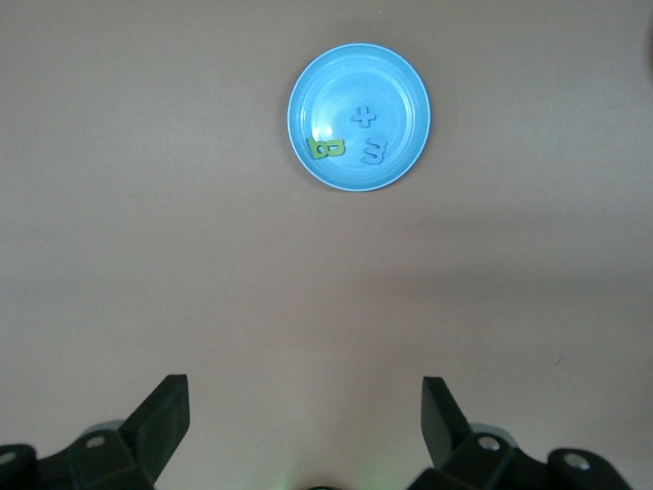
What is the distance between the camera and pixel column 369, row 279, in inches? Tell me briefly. 24.3 inches or so.
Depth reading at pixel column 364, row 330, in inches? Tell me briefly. Maybe 24.9 inches.
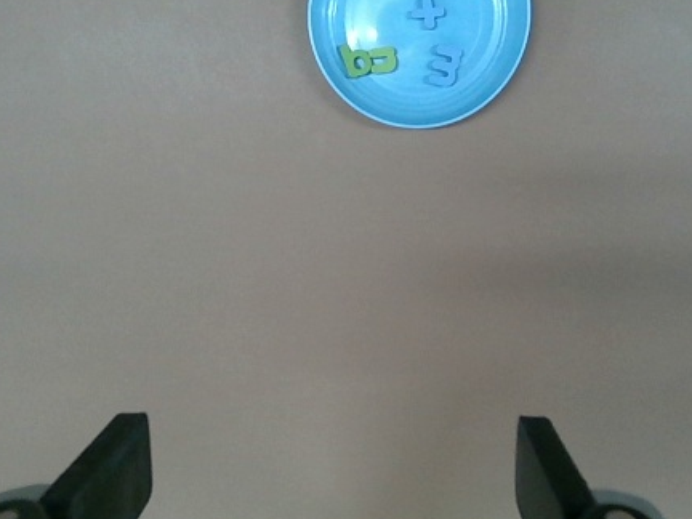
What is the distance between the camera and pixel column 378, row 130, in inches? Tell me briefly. 23.2 inches or so.
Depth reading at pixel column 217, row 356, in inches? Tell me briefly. Maybe 25.9 inches.
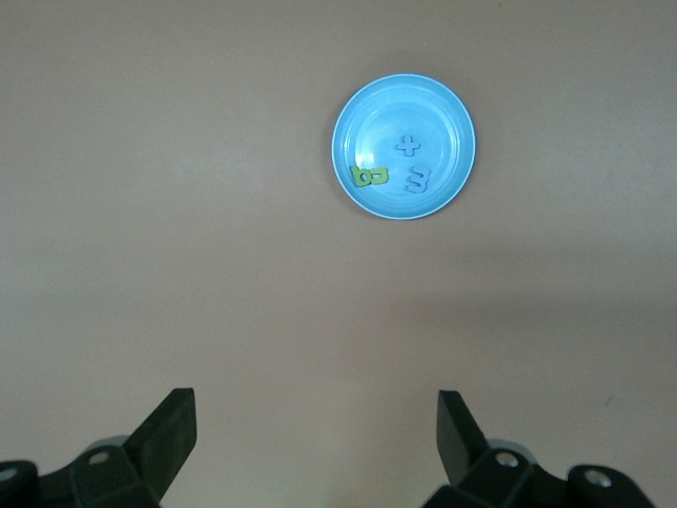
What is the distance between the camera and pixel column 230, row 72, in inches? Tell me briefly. 23.6 inches or so.
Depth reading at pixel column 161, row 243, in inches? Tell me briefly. Maybe 25.4 inches.
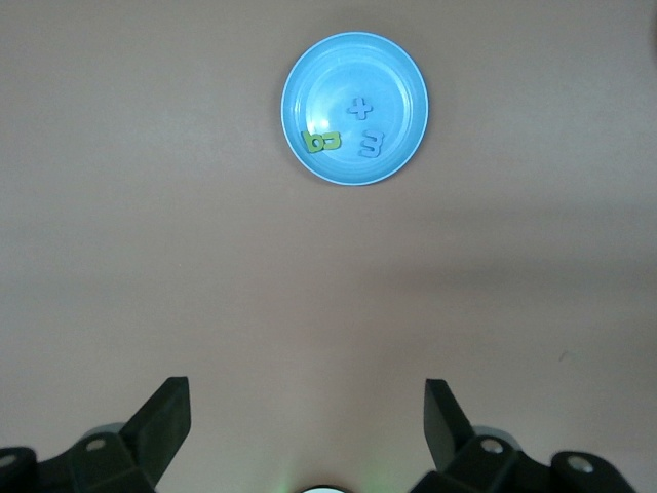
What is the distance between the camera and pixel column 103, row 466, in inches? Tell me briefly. 3.8 inches or so.
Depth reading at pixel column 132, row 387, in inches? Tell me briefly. Maybe 25.9 inches.
